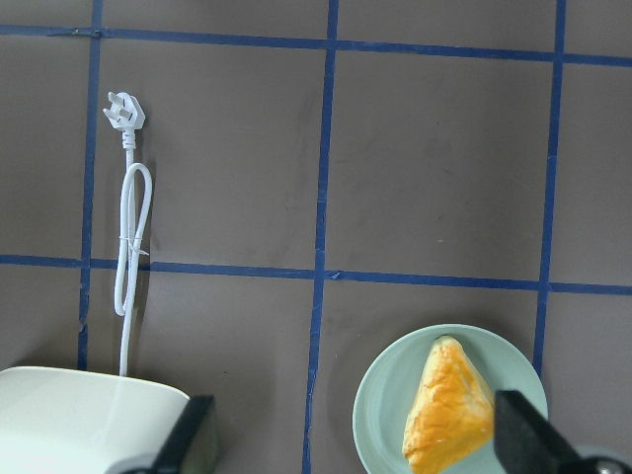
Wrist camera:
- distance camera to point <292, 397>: 48.6 cm.
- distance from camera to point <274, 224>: 47.9 cm.
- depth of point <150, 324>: 48.2 cm.
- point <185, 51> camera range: 47.1 cm.
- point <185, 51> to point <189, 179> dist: 13.1 cm.
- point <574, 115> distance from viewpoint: 47.6 cm.
